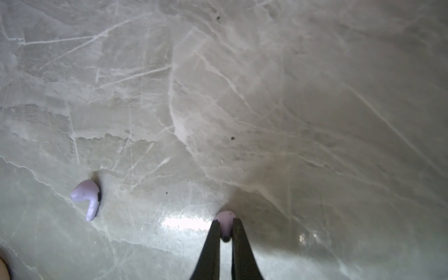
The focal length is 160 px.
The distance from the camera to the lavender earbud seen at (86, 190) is 12.1 cm.
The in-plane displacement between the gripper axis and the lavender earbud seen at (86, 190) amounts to 10.6 cm left and 0.1 cm up.
